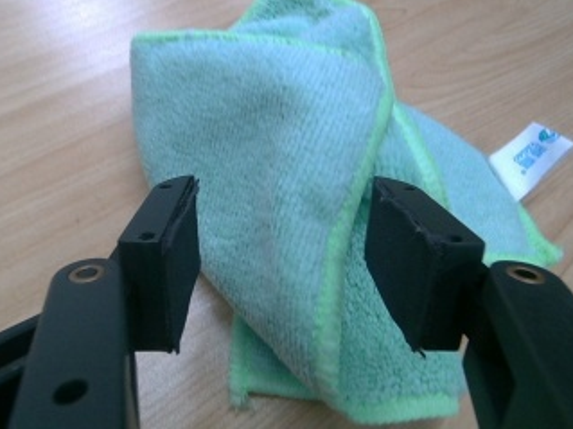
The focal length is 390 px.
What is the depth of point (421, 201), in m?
0.090
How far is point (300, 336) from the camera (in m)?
0.106
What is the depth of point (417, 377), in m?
0.113
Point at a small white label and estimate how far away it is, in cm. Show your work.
Location: (530, 158)
Opposite edges: (512, 138), (546, 173)
Apparent span = sqrt((546 - 512)^2 + (173 - 138)^2) = 49 px
Physical span: about 2.0 cm
Distance from the camera = focal length * physical span / apparent span = 390 * 2.0 / 49 = 15.9 cm
